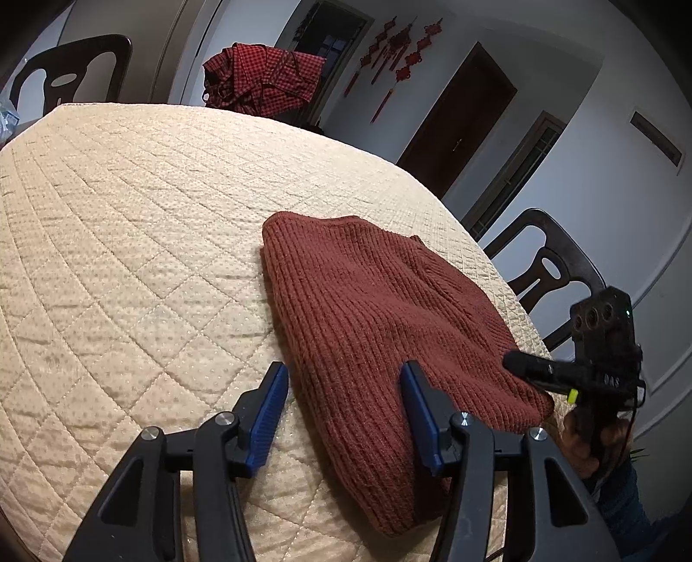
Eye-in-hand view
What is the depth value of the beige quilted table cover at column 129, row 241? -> Approximately 132 mm.
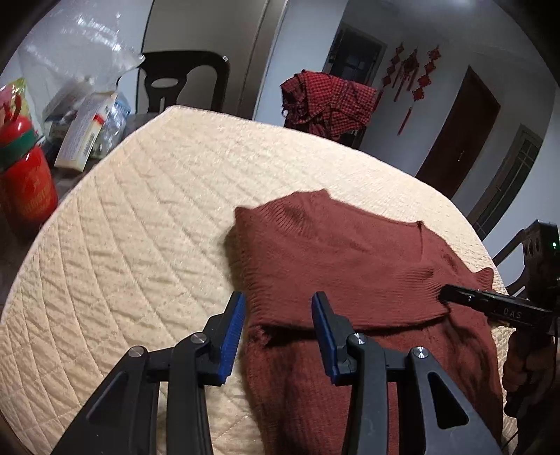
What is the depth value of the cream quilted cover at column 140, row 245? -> Approximately 157 mm.
